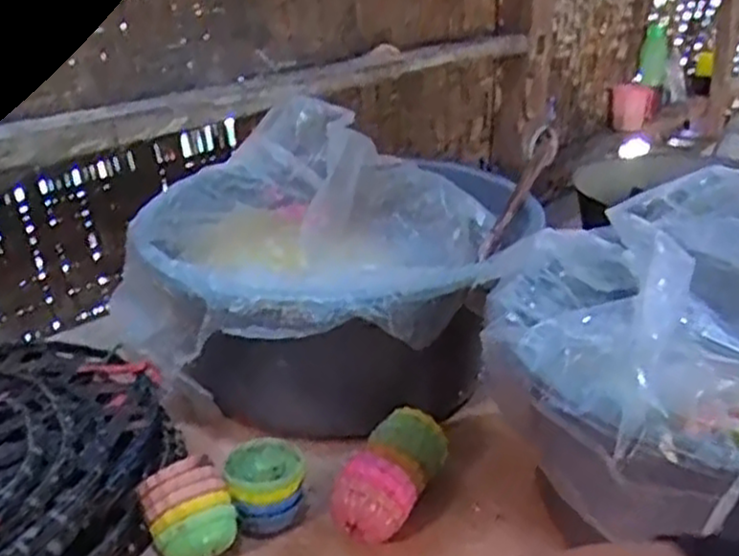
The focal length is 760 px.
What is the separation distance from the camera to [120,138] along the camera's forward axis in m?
0.933

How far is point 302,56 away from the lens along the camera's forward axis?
121.5 cm

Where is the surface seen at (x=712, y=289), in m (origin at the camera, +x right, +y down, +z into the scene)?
(0.307, 0.011, 0.675)

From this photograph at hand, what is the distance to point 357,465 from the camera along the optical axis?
582mm

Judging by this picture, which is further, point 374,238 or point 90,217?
point 90,217

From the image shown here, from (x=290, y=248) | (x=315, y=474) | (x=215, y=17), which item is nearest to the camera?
(x=315, y=474)

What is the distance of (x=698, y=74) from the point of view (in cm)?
239.9

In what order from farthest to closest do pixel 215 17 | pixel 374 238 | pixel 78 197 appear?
pixel 215 17
pixel 78 197
pixel 374 238

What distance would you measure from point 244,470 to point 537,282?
0.285 meters

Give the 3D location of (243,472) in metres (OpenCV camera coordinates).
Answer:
(-0.100, 0.154, 0.599)

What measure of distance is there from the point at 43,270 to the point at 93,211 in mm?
102

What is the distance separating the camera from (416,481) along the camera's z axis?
0.593 m

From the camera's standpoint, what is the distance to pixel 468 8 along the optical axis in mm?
1504

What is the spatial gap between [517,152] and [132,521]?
1.293 m

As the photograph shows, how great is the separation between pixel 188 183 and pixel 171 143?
0.692ft

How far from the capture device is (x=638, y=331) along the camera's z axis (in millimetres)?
471

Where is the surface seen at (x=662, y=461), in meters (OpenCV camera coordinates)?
(0.161, 0.101, 0.415)

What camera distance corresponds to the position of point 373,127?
1406 mm

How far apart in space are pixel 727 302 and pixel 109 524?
0.543 metres

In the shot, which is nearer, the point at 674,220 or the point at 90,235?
the point at 674,220

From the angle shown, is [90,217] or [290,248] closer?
[290,248]

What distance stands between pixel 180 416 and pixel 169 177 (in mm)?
447

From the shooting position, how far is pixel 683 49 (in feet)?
8.001
